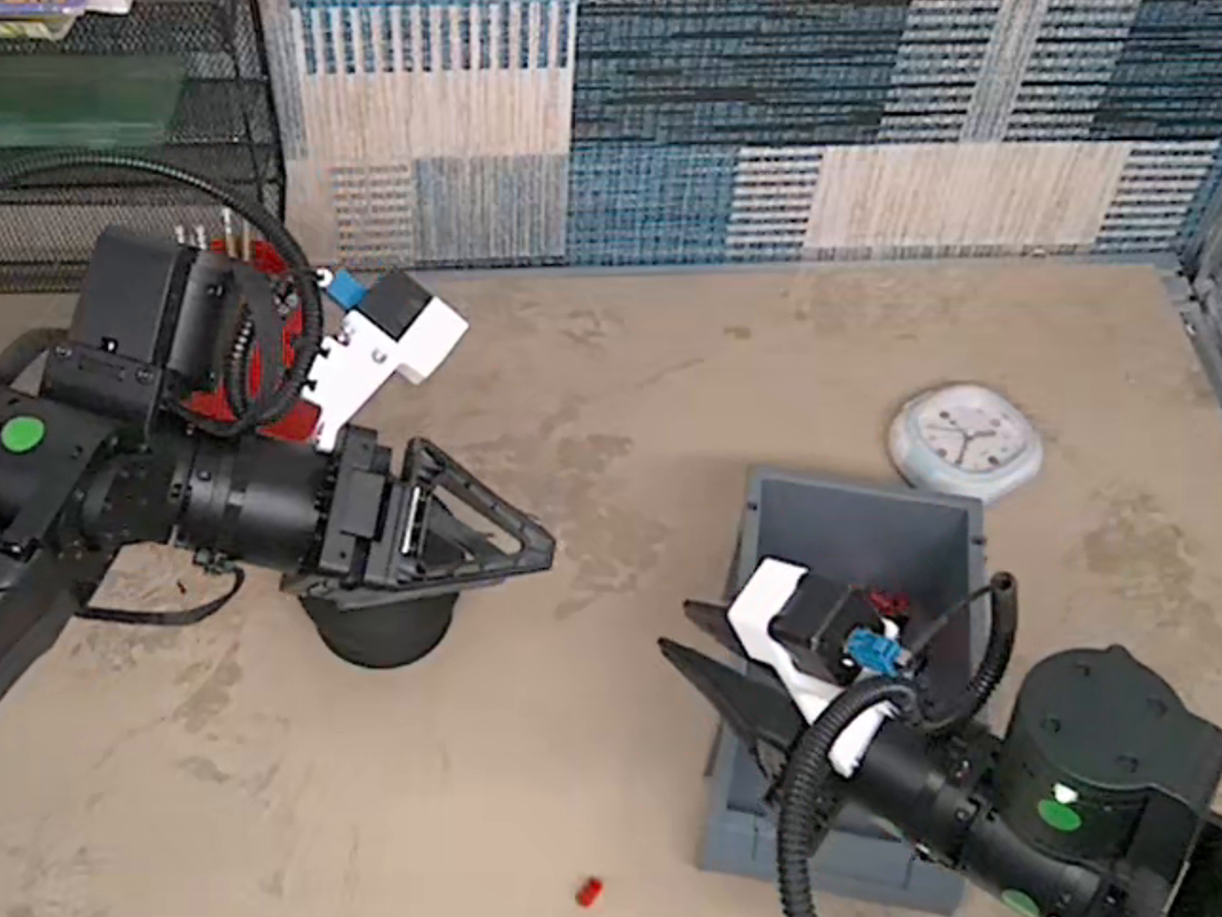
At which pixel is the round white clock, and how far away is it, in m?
(983, 441), 1.086 m
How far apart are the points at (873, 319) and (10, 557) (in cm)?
87.5
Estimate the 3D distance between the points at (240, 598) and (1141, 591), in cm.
71.9
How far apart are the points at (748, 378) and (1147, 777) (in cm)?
69.8
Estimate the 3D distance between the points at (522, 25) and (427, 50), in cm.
7.6
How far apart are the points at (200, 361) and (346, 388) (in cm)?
7.2
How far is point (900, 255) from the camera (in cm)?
127.2
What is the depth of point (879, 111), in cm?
116.4
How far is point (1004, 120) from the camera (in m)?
1.166
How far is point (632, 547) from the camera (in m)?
1.061
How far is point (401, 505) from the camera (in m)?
0.583
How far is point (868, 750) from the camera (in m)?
0.586
